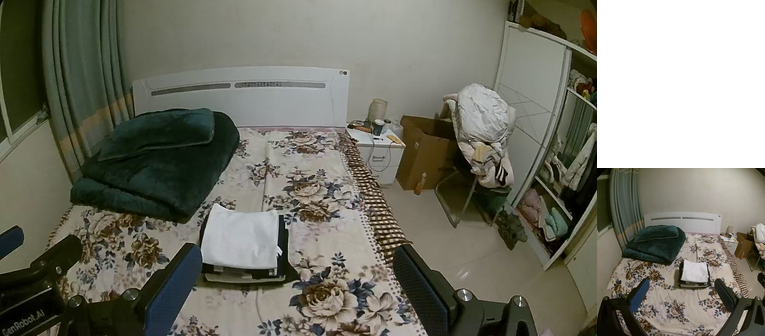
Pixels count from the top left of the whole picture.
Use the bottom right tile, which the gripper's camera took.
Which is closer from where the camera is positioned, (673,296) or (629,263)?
(673,296)

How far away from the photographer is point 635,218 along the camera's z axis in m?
1.396

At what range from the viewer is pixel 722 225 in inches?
63.98

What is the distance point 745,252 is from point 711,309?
181.1 cm

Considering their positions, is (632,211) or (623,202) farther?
(632,211)

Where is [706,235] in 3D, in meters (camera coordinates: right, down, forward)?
(0.534, -0.349, 1.590)

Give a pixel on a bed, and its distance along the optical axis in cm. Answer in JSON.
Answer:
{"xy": [668, 297], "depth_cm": 62.0}

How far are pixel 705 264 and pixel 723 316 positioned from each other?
521 mm

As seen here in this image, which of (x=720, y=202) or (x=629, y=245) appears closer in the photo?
(x=629, y=245)

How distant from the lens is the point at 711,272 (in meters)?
0.828

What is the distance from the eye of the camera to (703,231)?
1.677m

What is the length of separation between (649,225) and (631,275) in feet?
4.341

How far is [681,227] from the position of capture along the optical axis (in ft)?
5.518

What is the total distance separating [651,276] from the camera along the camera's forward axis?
79.0 cm

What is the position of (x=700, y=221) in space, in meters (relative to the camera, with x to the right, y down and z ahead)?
(0.402, -0.657, 1.569)

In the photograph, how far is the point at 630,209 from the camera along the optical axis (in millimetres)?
1170

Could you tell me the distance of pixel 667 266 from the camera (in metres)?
0.923

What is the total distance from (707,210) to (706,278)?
144.2 centimetres
